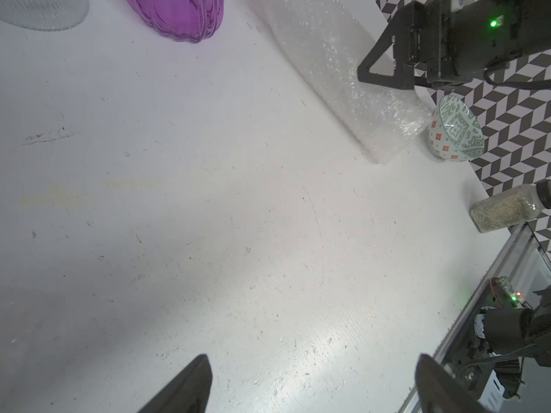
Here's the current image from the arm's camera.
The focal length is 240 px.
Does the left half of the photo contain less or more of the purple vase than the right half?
more
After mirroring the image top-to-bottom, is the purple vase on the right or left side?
left
